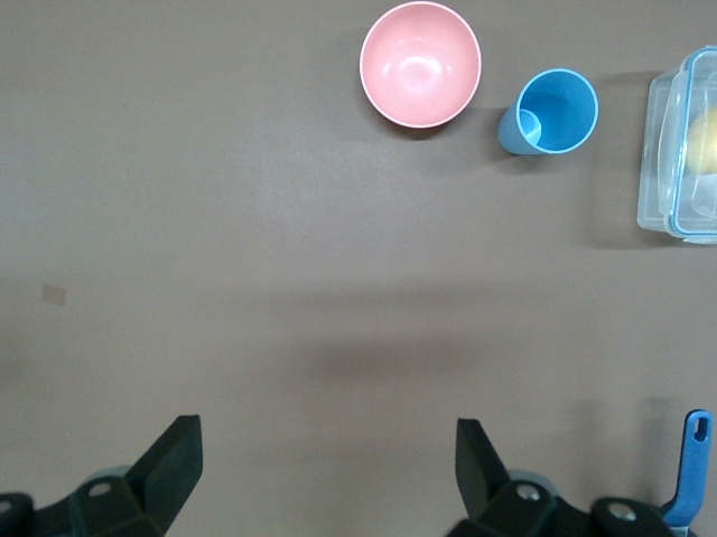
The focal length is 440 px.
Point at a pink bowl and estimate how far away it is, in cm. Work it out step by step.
Pixel: (419, 64)
Edges: (360, 64), (481, 64)
Apparent size = 481 - 360 = 121 px
True size ≈ 13.6 cm
Depth = focal length * true size / apparent size = 440 * 13.6 / 121 = 49.5 cm
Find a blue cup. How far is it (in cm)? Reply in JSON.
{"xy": [551, 118], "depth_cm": 50.7}
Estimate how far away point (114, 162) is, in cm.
54.5
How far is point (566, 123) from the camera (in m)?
0.483
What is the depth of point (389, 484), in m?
0.594
